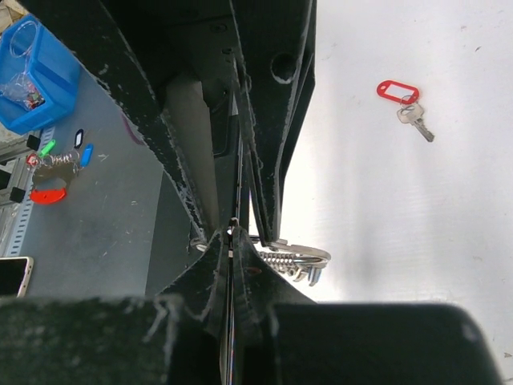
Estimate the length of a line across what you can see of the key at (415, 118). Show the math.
Actual size: about 4.9 cm
Opposite edges: (403, 106), (434, 137)
Size in the image = sqrt((434 - 403)^2 + (137 - 106)^2) = 44 px
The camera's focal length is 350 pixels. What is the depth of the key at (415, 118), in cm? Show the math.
Depth = focal length * actual size / size in the image = 350 * 4.9 / 44 = 39.0 cm
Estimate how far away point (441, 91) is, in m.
0.373
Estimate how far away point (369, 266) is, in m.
0.345
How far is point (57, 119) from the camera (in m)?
0.745
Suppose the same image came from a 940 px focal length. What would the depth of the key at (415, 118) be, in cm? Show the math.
Depth = focal length * actual size / size in the image = 940 * 4.9 / 44 = 104.7 cm
